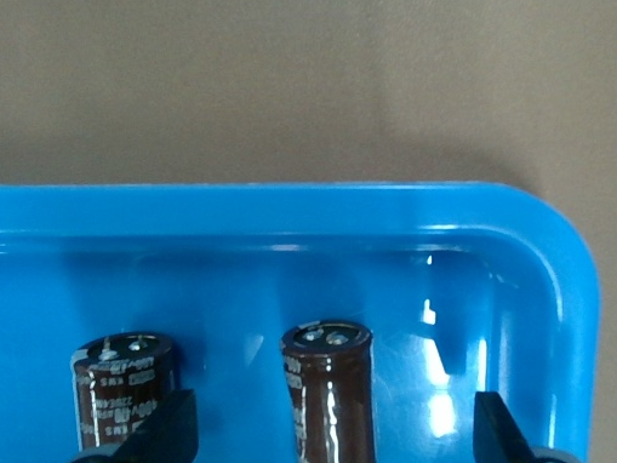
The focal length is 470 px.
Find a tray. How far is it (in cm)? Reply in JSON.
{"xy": [470, 281], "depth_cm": 16.4}
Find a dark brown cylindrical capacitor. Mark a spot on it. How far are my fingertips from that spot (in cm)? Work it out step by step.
Where the fingertips would meet: at (335, 416), depth ~ 16.4 cm
Dark brown cylindrical capacitor: at (327, 358), depth ~ 13.8 cm
Ahead = object depth - fingertip depth = 13.8 - 16.4 = -2.6 cm
Right of the fingertips ~ -0.1 cm
Down from the fingertips ~ -2.7 cm
Distance = sqrt(ahead**2 + right**2 + down**2) = sqrt((-2.6)**2 + (-0.1)**2 + (-2.7)**2) = 3.7 cm
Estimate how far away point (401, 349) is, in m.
0.169
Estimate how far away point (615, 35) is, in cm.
15.1
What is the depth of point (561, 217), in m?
0.129
